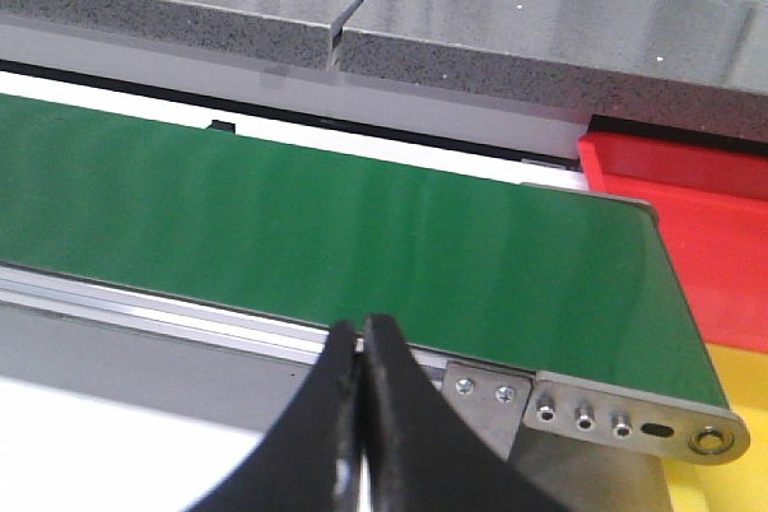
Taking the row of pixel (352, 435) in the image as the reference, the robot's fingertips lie above it.
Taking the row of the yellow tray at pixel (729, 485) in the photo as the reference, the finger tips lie above it.
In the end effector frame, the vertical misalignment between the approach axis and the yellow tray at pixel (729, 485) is 155 millimeters down.
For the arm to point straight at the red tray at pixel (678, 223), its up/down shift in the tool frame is 118 millimeters down.
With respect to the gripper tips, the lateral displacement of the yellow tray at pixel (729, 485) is 167 millimeters right.
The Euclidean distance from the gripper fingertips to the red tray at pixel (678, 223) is 440 millimeters.
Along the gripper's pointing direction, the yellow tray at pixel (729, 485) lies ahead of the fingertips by 128 millimeters.
